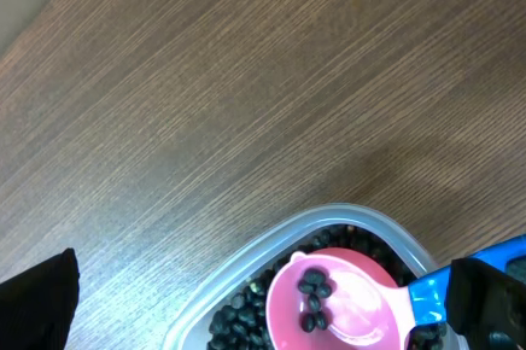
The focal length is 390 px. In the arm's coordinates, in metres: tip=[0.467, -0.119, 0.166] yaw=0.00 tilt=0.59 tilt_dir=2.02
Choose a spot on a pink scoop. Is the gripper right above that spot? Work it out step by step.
Pink scoop: at (367, 307)
Spot straight below the gripper: (327, 222)
Offset right in the image ≈ 0.018 m
Offset up in the image ≈ -0.043 m
Image right, in the arm's axes = (cos(yaw), sin(yaw)) = (cos(0.00), sin(0.00)) = (1.000, 0.000)
Image up, in the arm's axes = (-sin(yaw), cos(yaw)) = (0.000, 1.000)
Move = offset right × image right + offset up × image up = 0.018 × (1.000, 0.000) + (-0.043) × (0.000, 1.000) = (0.018, -0.043) m
Goal = tip + move = (0.467, -0.119) + (0.018, -0.043) = (0.485, -0.162) m
Distance to move = √(0.018² + (-0.043)²) = 0.047 m
Lined up (within 0.02 m)? 0.047 ≥ 0.02, so no
